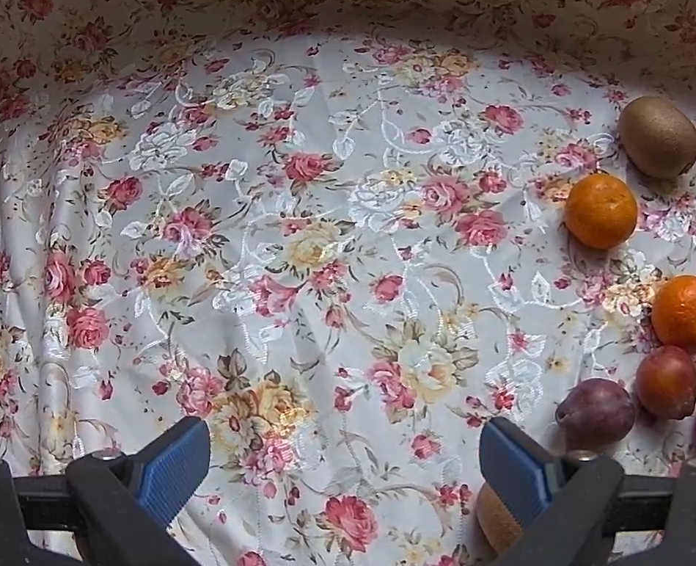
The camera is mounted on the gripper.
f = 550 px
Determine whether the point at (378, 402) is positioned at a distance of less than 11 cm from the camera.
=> no
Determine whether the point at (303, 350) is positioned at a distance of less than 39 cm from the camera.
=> yes
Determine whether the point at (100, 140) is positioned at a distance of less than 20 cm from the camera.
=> no
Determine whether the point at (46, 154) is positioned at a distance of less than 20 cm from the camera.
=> no
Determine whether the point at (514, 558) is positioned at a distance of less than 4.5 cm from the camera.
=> no
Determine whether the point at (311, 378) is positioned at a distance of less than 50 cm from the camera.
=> yes
